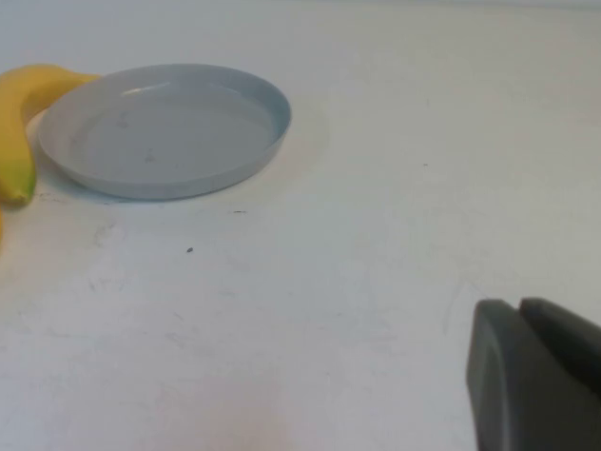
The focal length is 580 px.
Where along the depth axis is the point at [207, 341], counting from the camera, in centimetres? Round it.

29 cm.

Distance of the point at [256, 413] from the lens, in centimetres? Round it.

26 cm.

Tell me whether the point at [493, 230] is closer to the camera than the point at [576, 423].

No.

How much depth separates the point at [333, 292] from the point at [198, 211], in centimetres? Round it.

6 cm.

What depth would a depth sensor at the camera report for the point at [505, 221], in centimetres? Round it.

38 cm.

